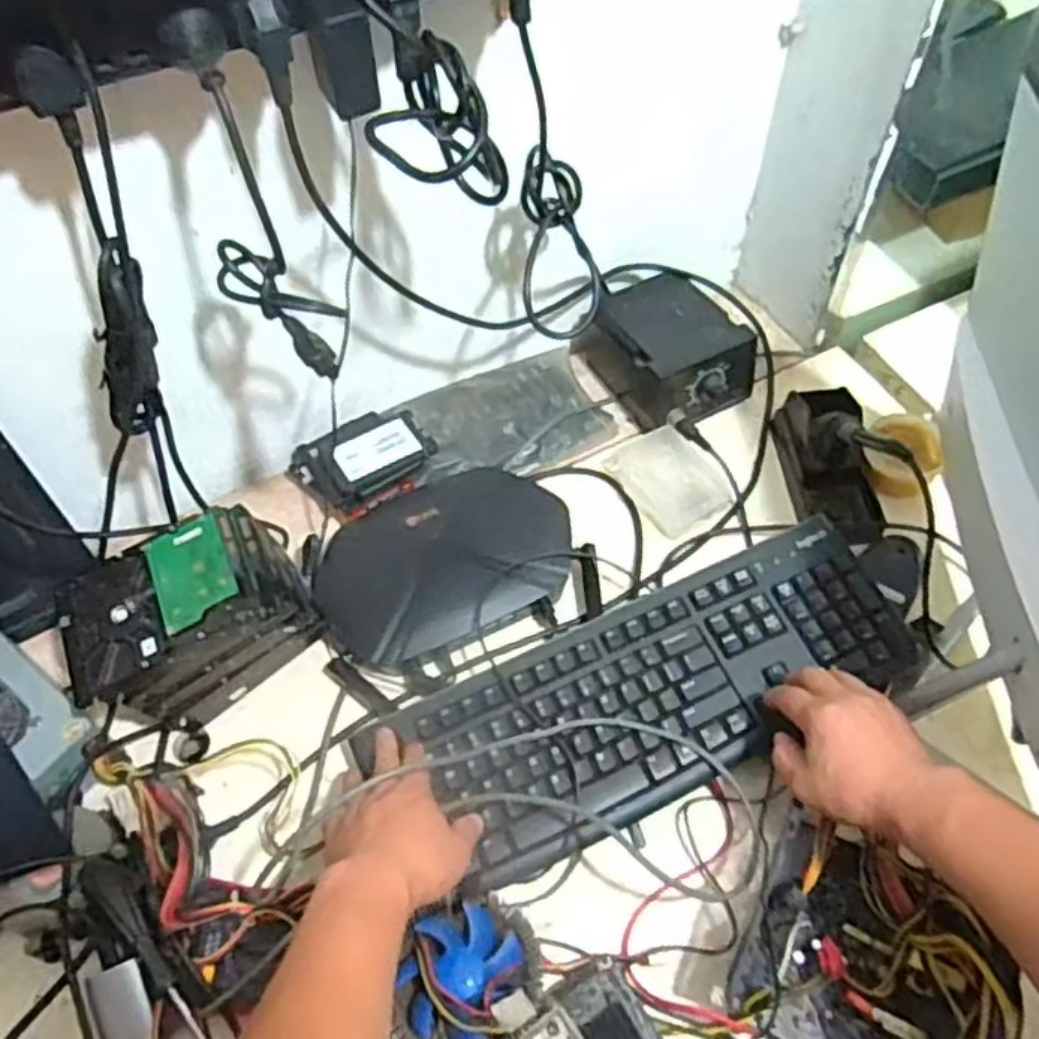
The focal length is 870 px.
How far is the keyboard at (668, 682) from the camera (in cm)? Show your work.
Opposite edges: (446, 802), (875, 587)
Physical size: about 38.1 cm
Size in pixels = sqrt((875 - 446)^2 + (802 - 587)^2) = 480 px
Distance from the camera = focal length * physical size / size in pixels = 870 * 38.1 / 480 = 69.1 cm
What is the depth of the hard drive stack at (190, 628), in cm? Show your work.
Opposite edges: (71, 685), (299, 571)
Physical size: about 20.2 cm
Size in pixels = sqrt((299 - 71)^2 + (685 - 571)^2) = 255 px
Distance from the camera = focal length * physical size / size in pixels = 870 * 20.2 / 255 = 68.9 cm
